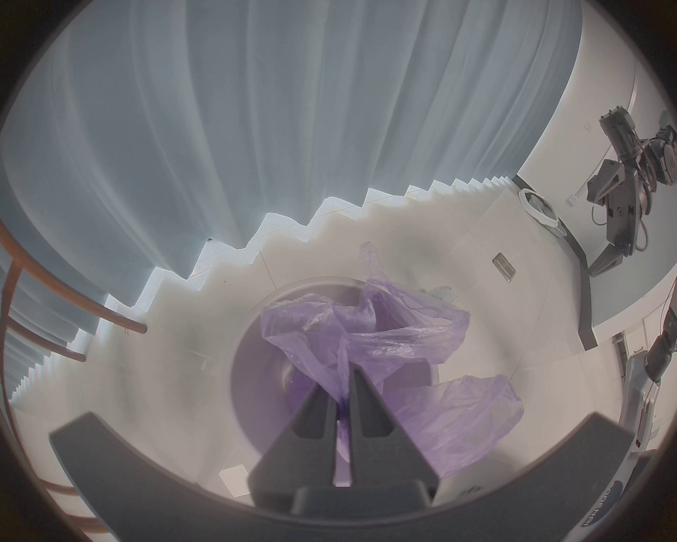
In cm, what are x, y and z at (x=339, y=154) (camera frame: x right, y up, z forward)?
(-0.1, 34.1, 48.0)

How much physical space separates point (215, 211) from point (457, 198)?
41.75 inches

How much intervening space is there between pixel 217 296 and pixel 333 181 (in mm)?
485

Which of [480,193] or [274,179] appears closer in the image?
[274,179]

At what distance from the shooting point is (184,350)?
34.0 centimetres

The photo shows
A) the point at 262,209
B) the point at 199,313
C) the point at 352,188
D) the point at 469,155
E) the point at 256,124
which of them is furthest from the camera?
the point at 469,155

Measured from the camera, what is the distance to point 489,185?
105.3 centimetres

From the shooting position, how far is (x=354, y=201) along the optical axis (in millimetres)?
609

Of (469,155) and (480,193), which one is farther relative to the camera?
(480,193)

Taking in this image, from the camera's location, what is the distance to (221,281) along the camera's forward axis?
45.0 centimetres

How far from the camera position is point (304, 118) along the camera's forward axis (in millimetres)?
279

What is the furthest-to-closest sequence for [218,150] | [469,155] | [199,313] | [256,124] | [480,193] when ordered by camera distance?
[480,193]
[469,155]
[199,313]
[256,124]
[218,150]

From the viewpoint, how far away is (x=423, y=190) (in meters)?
0.802

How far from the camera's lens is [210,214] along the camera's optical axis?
0.367 m

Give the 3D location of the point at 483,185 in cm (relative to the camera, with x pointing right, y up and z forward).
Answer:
(101.7, 60.6, 101.2)

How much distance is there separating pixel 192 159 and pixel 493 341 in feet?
2.874

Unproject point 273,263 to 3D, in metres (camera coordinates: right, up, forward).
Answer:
(-0.185, 0.022, 0.499)

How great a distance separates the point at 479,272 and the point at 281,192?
28.55 inches

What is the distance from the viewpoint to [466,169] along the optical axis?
82.0 cm

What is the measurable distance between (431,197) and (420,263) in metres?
0.438

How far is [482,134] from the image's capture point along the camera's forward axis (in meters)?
0.617

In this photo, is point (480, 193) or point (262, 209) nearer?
point (262, 209)

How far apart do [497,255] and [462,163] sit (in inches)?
18.90
